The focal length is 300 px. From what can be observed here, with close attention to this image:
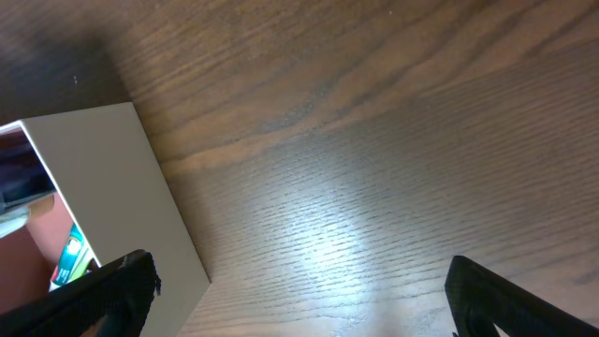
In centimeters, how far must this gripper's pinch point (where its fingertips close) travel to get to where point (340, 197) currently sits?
15.9

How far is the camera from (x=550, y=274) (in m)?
0.237

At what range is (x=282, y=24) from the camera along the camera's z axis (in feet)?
0.709

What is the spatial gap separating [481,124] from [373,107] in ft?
0.248

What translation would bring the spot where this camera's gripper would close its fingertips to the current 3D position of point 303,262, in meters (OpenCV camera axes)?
(0.007, 0.052, 0.180)

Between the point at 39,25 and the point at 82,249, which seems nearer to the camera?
the point at 39,25

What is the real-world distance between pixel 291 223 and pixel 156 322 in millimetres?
128

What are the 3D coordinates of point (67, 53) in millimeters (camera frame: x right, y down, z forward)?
(-194, -96, 254)

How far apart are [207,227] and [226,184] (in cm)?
5.0

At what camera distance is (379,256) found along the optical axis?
10.21 inches

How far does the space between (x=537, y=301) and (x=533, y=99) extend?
189mm

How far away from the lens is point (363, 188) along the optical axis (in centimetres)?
24.3

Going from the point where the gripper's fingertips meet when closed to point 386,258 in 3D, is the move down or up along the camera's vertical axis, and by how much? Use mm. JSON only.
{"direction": "down", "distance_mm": 44}

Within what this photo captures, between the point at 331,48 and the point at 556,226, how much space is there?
212 millimetres

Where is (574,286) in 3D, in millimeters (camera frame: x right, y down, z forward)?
(217, 94, 236)

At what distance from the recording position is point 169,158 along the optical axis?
0.877ft

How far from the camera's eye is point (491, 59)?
0.651 ft

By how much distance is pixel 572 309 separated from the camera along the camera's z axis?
0.794 ft

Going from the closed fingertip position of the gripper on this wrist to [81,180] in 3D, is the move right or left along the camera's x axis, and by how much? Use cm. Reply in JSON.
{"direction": "left", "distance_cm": 14.0}

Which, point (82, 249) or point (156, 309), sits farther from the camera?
point (82, 249)

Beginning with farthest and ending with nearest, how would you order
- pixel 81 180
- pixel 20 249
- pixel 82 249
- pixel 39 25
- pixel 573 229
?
pixel 20 249, pixel 82 249, pixel 39 25, pixel 573 229, pixel 81 180

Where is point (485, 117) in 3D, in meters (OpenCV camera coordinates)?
(0.132, -0.035, 0.210)

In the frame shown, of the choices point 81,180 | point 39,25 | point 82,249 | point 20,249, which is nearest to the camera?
point 81,180

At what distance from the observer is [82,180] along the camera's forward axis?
0.648 ft

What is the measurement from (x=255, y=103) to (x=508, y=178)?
196 millimetres

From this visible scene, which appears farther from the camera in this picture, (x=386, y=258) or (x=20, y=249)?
(x=20, y=249)

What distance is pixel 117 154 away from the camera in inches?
9.03
